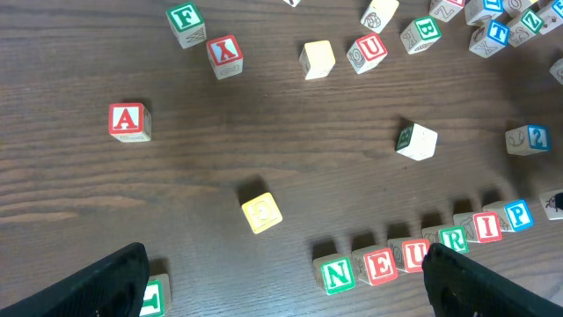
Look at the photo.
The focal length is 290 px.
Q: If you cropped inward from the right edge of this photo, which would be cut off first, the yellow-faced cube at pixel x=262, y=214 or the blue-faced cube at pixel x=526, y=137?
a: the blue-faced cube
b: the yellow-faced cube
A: a: the blue-faced cube
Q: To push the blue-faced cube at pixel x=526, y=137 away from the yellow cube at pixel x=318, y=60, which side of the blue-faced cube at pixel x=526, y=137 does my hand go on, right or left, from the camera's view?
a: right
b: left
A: b: left
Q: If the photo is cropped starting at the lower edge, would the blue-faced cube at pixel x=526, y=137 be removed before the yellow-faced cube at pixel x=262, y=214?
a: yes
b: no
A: b: no
